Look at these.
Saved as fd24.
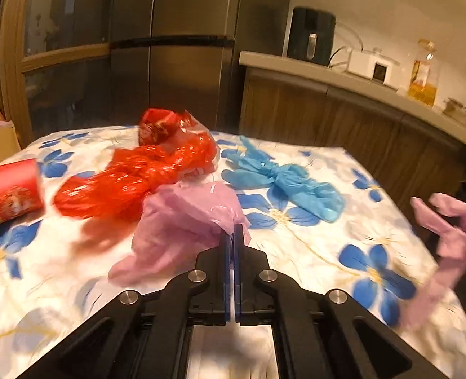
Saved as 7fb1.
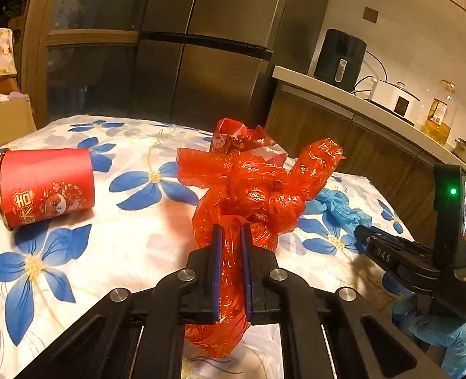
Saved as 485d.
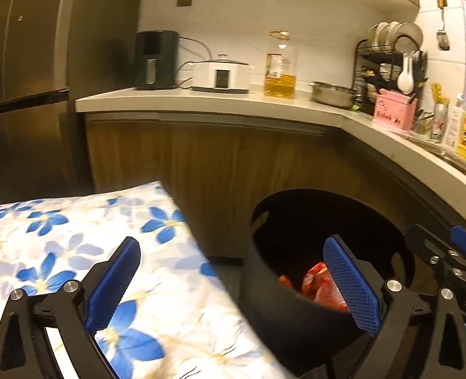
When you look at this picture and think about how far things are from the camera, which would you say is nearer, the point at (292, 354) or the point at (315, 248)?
point at (292, 354)

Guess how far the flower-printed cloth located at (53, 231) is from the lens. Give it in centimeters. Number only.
27.8

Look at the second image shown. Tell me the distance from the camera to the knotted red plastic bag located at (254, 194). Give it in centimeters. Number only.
12.7

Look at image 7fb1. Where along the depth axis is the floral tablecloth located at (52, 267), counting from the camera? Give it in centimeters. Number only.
11.2

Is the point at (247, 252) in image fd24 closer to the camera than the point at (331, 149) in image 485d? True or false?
true

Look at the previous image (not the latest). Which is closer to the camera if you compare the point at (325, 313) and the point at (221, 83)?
point at (325, 313)

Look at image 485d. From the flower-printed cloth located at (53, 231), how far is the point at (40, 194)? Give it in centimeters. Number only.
67.2

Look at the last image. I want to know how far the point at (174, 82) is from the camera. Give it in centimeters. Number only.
96.7

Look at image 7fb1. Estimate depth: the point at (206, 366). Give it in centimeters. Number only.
10.2

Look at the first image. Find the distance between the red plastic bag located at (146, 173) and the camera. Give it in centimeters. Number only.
17.8

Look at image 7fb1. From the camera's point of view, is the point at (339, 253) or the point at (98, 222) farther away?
point at (339, 253)

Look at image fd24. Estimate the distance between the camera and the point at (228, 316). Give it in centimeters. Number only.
7.0

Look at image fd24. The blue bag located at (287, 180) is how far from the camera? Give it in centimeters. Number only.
25.4

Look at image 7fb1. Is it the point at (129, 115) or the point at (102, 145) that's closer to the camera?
point at (102, 145)

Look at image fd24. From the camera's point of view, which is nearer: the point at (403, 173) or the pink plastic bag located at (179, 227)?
pink plastic bag located at (179, 227)

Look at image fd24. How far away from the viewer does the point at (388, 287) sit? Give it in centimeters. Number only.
15.7

